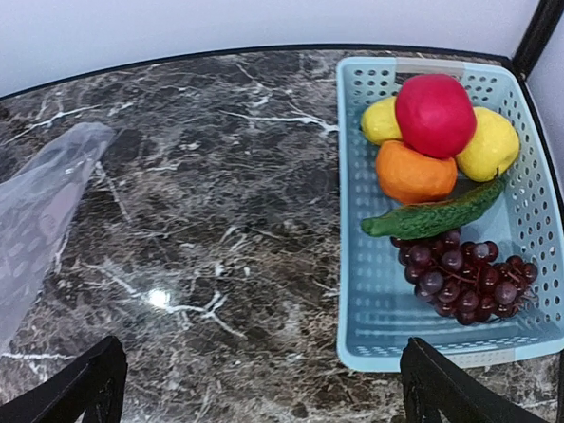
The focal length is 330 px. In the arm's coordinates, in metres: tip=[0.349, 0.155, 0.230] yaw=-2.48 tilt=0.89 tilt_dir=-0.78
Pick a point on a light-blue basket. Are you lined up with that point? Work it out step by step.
Light-blue basket: at (359, 289)
Spot straight below the gripper: (302, 345)
Gap right in the picture ≈ 0.057 m
Gap up in the picture ≈ 0.051 m
Picture right, in the arm's axes = (cos(yaw), sin(yaw)) = (cos(-2.48), sin(-2.48)) = (-0.789, -0.614)
Picture up, in the arm's axes = (-sin(yaw), cos(yaw)) = (0.614, -0.789)
Move = gap right × picture right + gap up × picture up = 0.057 × (-0.789, -0.614) + 0.051 × (0.614, -0.789) = (-0.014, -0.075) m
New position = tip + move = (0.349, 0.155) + (-0.014, -0.075) = (0.335, 0.080) m
Distance to move = √((-0.014)² + (-0.075)²) = 0.076 m
Lined up (within 0.02 m)? 0.076 ≥ 0.02, so no
